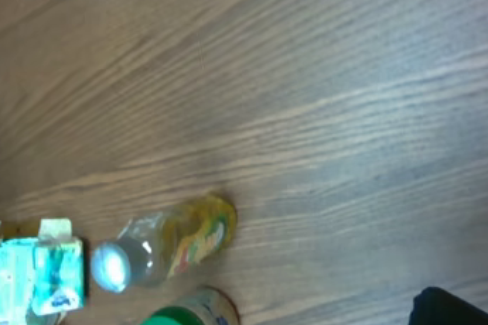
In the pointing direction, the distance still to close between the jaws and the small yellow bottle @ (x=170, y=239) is 0.196 meters.
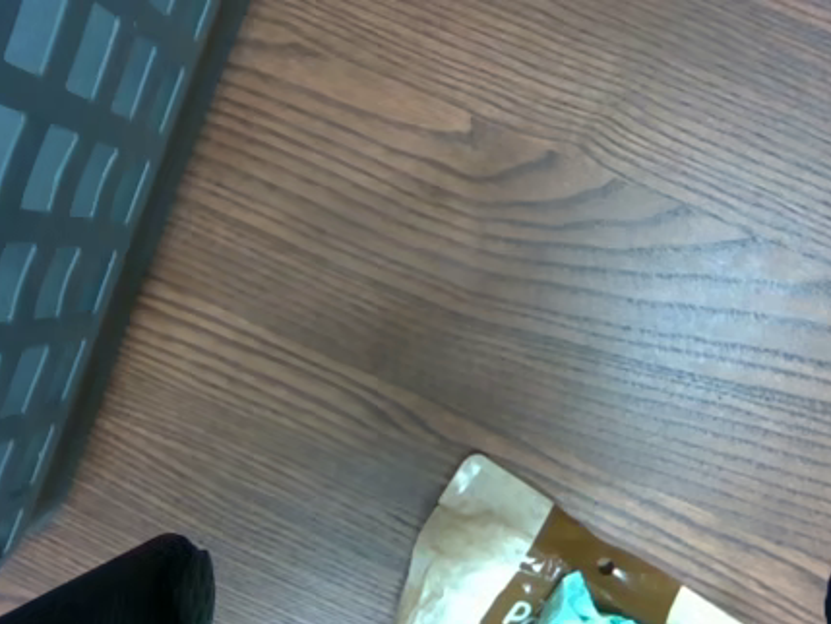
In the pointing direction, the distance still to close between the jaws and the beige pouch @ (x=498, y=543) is 0.133 meters.
